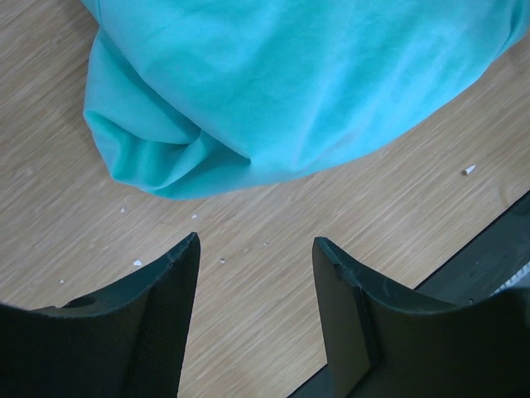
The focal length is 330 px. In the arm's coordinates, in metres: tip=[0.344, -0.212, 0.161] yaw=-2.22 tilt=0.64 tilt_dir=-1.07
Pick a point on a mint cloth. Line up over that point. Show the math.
Mint cloth: pixel (214, 97)
Spot straight below the gripper: (223, 189)
Error right in the picture ~ -0.006 m
Error up in the picture ~ 0.064 m
Picture right, in the arm's axes = (cos(yaw), sin(yaw)) = (cos(-2.22), sin(-2.22)) = (-0.605, -0.797)
Picture up, in the arm's axes = (-sin(yaw), cos(yaw)) = (0.797, -0.605)
Move = error right * picture right + error up * picture up = -0.006 * (-0.605, -0.797) + 0.064 * (0.797, -0.605) = (0.055, -0.034) m
New position = tip + move = (0.344, -0.212) + (0.055, -0.034) = (0.399, -0.246) m
Length of the move = sqrt(0.055**2 + (-0.034)**2) = 0.065 m
Lined up before the move (within 0.02 m)? 0.065 >= 0.02, so no
